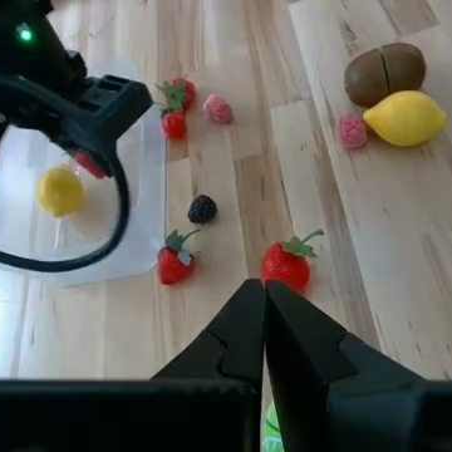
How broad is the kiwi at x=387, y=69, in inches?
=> About 1.4 in, judging by the image.
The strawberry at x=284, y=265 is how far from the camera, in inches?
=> Roughly 11.6 in.
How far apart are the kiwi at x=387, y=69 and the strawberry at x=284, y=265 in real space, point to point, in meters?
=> Estimated: 0.181 m.
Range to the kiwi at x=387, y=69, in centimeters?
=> Maybe 32.7 cm.
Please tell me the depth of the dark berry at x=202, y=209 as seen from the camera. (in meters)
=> Close to 0.350 m.
